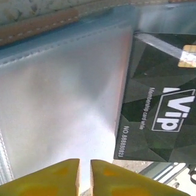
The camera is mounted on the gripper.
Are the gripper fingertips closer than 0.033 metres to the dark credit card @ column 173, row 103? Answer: no
